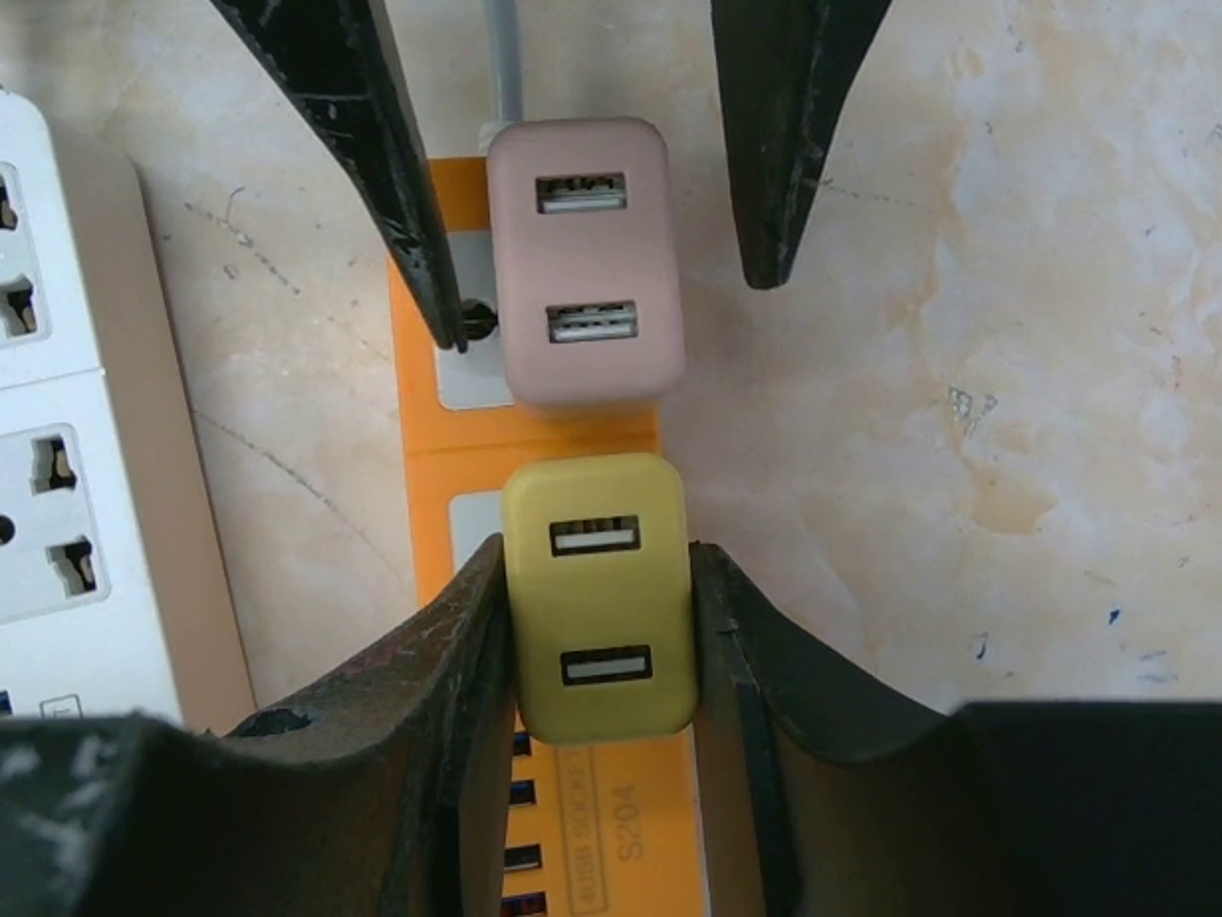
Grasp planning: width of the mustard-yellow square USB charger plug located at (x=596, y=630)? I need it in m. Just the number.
0.025
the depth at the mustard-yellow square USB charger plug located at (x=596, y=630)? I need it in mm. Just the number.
118
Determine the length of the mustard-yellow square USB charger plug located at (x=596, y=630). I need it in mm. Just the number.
39
